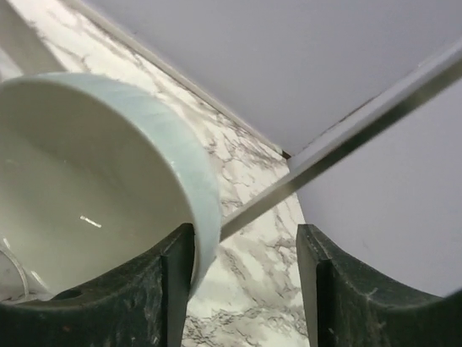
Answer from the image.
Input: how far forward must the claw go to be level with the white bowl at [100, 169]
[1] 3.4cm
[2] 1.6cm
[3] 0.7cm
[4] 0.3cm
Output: [1] 3.4cm
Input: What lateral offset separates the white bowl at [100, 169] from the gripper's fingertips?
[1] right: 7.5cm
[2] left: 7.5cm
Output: [2] left: 7.5cm
